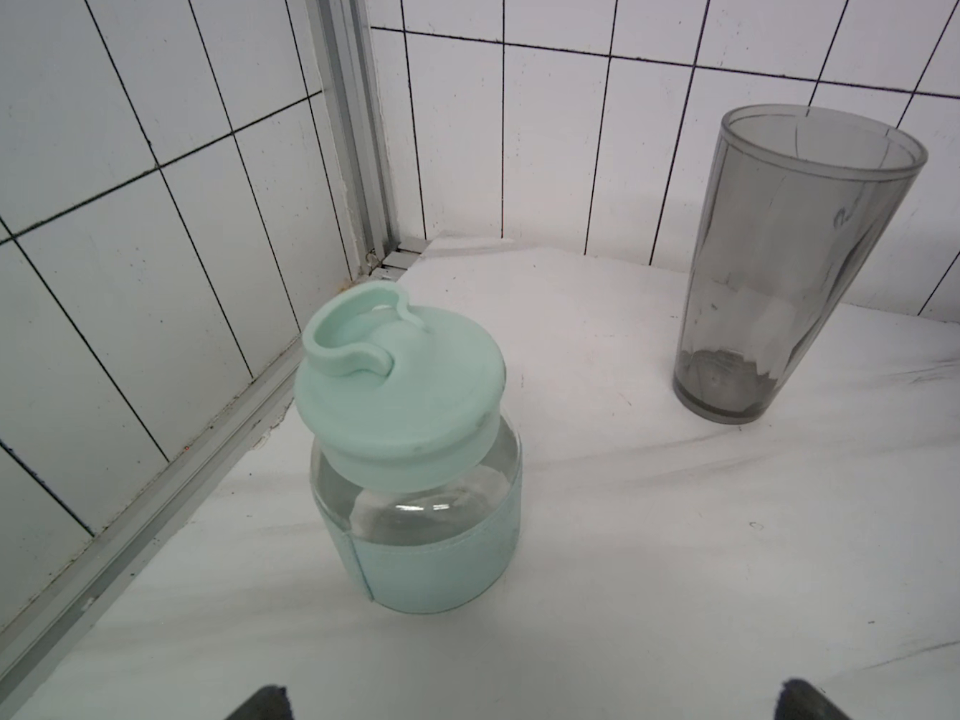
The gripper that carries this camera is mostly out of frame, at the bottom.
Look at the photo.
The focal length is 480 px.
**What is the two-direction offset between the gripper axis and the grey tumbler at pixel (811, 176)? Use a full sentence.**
The sideways and vertical offset from the gripper's axis to the grey tumbler at pixel (811, 176) is 0.109 m to the right and 0.085 m up.

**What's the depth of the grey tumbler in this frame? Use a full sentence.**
The grey tumbler appears at a camera distance of 0.182 m.

